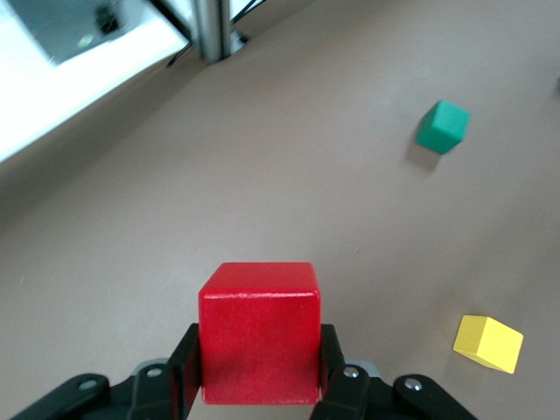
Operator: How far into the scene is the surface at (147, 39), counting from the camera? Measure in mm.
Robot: 467mm
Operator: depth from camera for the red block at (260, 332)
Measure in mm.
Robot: 139mm
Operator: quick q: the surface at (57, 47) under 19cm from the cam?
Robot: No
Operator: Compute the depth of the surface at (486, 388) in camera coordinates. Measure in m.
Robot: 0.432m
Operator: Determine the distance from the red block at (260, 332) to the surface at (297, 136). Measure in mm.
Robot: 374mm
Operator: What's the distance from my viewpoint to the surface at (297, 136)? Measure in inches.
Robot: 18.8in
